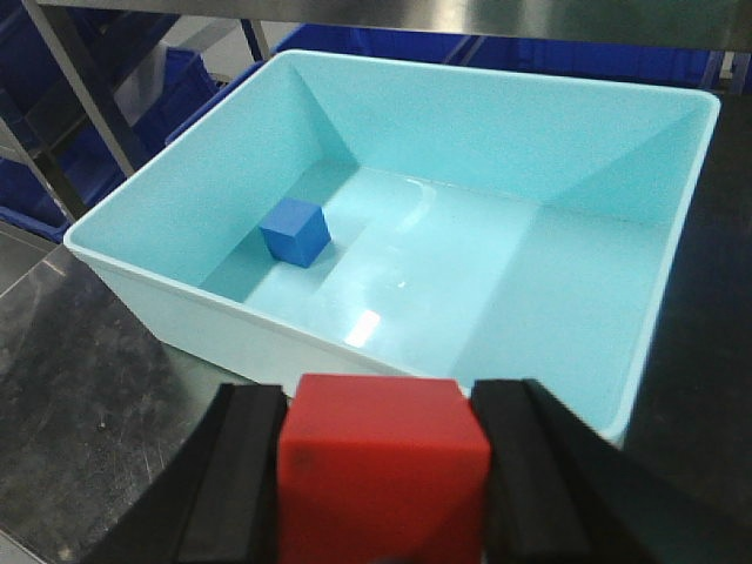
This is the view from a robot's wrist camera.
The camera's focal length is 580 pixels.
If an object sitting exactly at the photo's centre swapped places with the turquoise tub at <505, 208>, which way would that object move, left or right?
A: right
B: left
A
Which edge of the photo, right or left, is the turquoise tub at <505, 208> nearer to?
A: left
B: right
B
